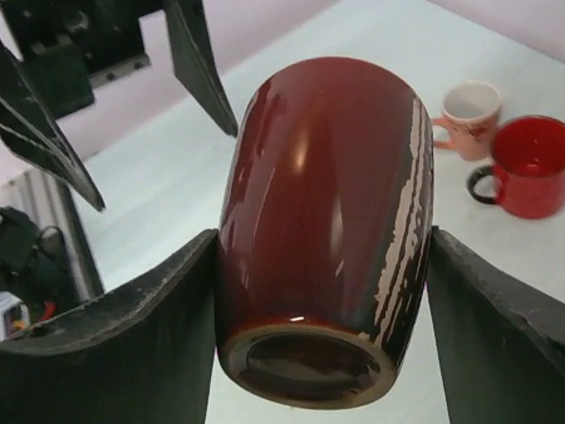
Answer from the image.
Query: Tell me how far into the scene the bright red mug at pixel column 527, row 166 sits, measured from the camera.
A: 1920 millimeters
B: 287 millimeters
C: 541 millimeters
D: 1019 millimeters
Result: C
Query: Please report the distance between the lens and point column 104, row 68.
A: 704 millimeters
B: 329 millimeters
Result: B
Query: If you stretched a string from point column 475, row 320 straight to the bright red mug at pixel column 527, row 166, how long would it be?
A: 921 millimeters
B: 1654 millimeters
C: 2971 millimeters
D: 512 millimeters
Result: D
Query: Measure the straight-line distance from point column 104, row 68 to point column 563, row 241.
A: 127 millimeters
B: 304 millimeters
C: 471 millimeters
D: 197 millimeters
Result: C
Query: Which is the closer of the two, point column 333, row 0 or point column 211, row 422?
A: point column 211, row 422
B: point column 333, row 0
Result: A
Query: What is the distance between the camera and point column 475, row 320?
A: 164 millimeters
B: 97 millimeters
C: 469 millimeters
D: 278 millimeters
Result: B
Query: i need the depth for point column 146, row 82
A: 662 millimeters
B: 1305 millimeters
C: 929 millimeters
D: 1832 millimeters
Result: C
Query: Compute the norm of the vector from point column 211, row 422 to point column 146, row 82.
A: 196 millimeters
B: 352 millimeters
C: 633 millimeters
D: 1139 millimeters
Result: C
